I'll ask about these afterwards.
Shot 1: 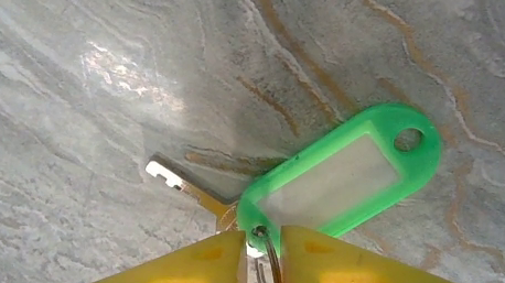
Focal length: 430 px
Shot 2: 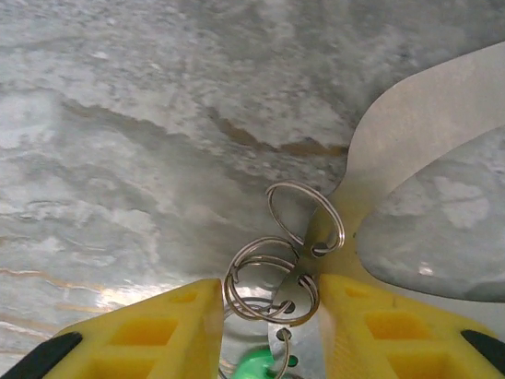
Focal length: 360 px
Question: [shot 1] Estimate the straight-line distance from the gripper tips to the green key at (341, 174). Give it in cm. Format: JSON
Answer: {"estimate_cm": 2.3}

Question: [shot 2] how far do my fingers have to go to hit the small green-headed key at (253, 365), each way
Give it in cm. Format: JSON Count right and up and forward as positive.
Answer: {"right_cm": -0.6, "up_cm": -3.2, "forward_cm": 0.3}

